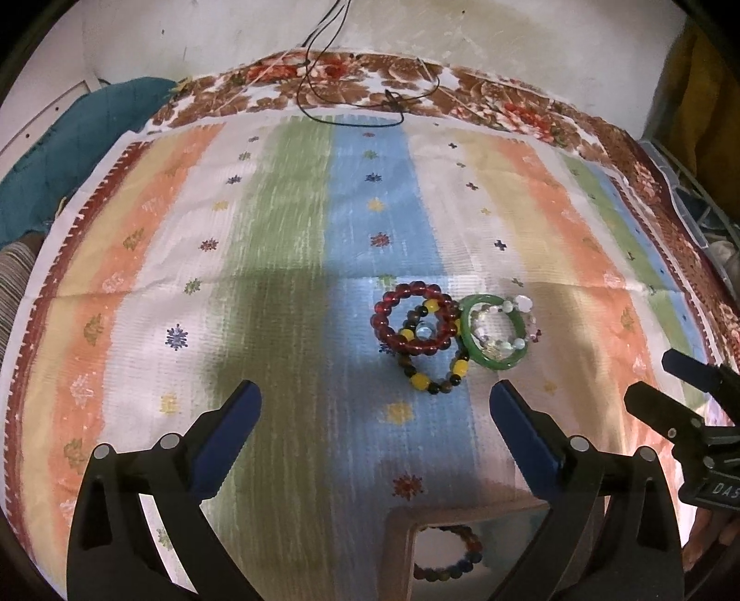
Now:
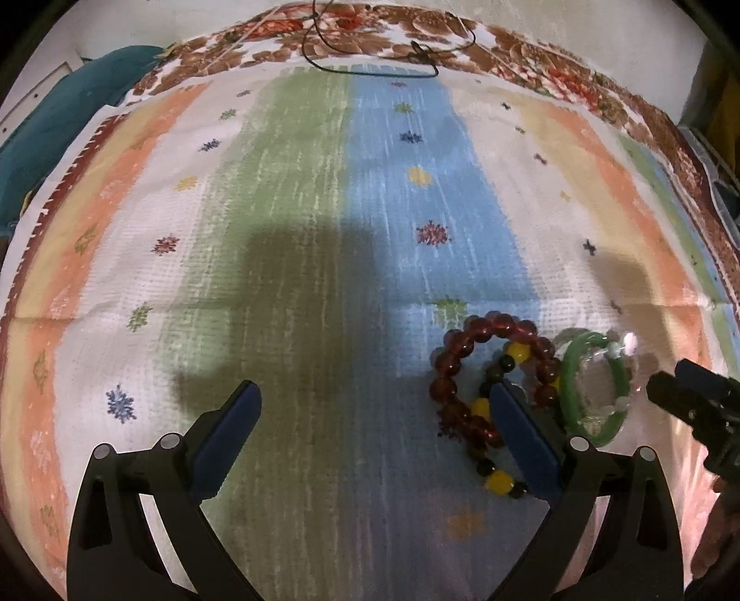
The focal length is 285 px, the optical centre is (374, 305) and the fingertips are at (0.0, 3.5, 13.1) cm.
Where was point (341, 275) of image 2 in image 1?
[323, 263]
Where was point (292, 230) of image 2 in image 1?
[294, 239]
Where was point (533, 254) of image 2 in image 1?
[448, 249]
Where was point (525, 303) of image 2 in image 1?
[437, 277]
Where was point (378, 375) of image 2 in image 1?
[342, 316]
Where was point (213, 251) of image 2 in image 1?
[244, 250]
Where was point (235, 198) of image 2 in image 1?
[256, 218]
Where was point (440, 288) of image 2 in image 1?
[382, 269]
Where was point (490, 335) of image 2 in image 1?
[410, 294]
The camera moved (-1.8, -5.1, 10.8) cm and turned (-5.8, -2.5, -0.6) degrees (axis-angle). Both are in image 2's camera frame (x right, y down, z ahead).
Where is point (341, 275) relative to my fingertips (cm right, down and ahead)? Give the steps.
Match in image 1: (323, 263)
Lens distortion: small
Without the rotation = (323, 263) rotated by (5.8, 2.5, 0.6) degrees = (335, 233)
Disparity in y = 233 - 275 = -42 px
Pixels from centre = 233 - 305 = -72 px
Depth = (focal length * move down - pixels from centre * move ahead) / disparity = (285 * (-5.1) - (-72) * 10.8) / (-42) = (-1453.5 - (-777.6)) / (-42) = -675.9 / (-42) = 16.1 cm
Right of the camera = (x - centre x) * depth / focal length = (341 - 374) * 16.1 / 285 = -1.9 cm
Down from the camera = (y - centre y) * depth / focal length = (275 - 305) * 16.1 / 285 = -1.7 cm
From the fingertips = (right, down, depth) - fingertips = (-1.9, -1.7, 16.1) - (0.0, 3.5, 13.1) = (-1.9, -5.2, 3.0) cm
Is that point where the fingertips would close? no
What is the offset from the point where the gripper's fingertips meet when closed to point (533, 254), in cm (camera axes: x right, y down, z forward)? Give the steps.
Match in image 1: (448, 249)
Lens distortion: too large to triangulate
Estimated depth ≈ 17.5 cm
Right of the camera ≈ 11.1 cm
Down from the camera ≈ -3.6 cm
From the fingertips = (right, down, depth) - fingertips = (11.1, -3.6, 17.5) - (0.0, 3.5, 13.1) = (11.1, -7.1, 4.4) cm
Is that point where the fingertips would close? no
